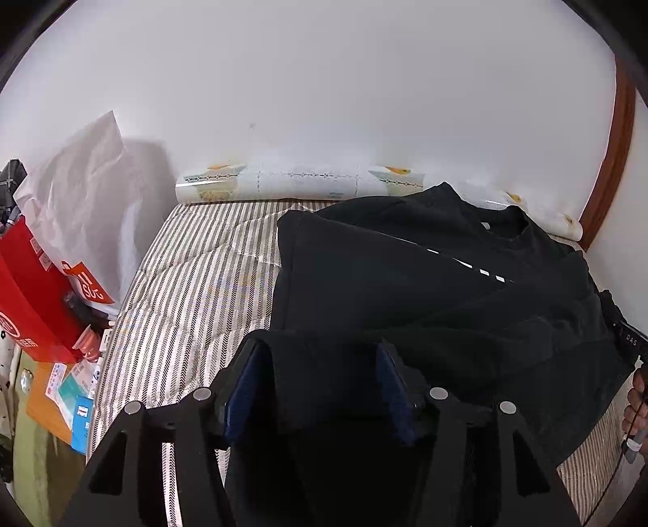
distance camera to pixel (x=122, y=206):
9.8 in
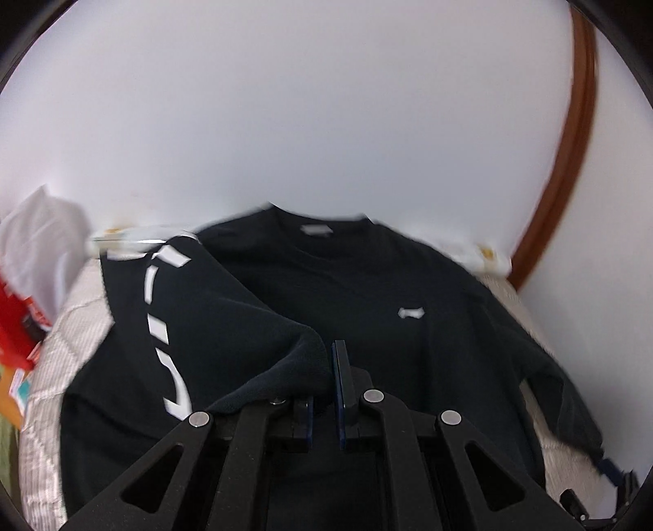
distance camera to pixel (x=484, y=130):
12.8 in
